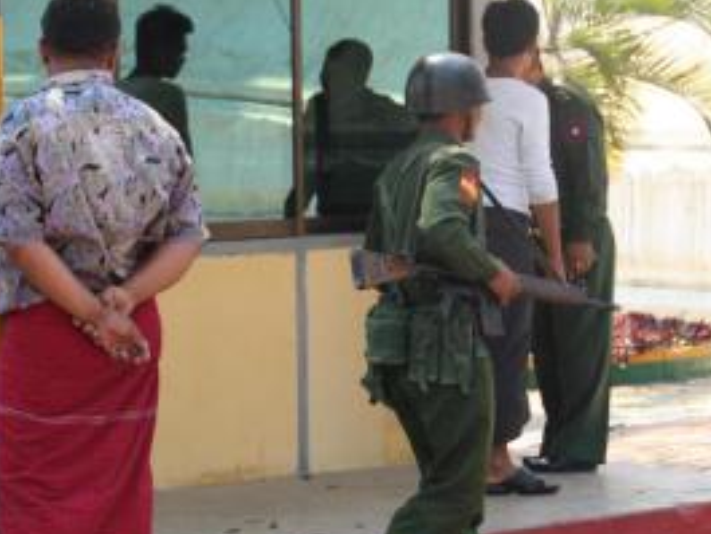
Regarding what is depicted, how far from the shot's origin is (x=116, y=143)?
731 centimetres

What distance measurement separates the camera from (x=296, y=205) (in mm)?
11440

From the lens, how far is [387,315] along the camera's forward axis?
328 inches

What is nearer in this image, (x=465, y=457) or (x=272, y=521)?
(x=465, y=457)

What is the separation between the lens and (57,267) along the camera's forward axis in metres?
7.18

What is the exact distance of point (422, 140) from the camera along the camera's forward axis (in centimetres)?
843

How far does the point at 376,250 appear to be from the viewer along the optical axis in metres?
8.42

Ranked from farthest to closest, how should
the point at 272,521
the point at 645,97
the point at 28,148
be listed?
the point at 645,97 > the point at 272,521 > the point at 28,148

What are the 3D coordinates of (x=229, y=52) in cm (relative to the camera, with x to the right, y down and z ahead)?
(-49, -84, 1130)

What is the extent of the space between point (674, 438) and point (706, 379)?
395cm

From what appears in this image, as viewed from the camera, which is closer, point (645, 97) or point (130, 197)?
point (130, 197)

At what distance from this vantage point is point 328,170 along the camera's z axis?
1163cm

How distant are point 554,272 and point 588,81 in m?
7.41

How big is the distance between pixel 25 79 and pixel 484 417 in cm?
309

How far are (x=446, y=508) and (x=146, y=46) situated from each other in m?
3.25

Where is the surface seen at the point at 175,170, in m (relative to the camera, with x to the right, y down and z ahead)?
(-0.46, -0.25, 7.43)

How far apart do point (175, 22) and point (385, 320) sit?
296cm

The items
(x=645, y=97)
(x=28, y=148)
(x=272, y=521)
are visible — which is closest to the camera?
(x=28, y=148)

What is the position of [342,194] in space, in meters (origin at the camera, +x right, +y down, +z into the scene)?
(-0.05, -0.29, 11.67)

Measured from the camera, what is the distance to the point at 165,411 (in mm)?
10897

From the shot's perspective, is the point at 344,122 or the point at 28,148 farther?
the point at 344,122

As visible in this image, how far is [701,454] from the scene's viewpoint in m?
12.1

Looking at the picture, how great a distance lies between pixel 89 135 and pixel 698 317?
12.9m
